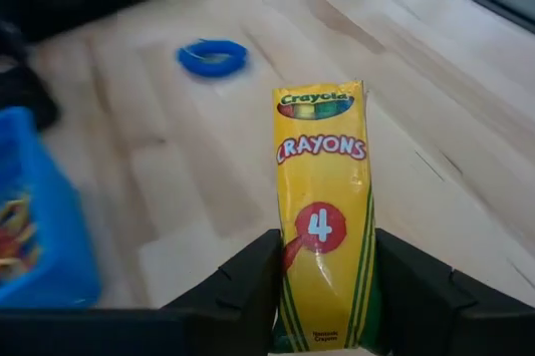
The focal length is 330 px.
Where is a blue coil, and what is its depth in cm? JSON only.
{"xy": [212, 56], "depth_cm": 27.2}
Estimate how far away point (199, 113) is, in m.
0.24
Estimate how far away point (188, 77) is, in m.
0.27
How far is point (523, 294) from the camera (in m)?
0.15
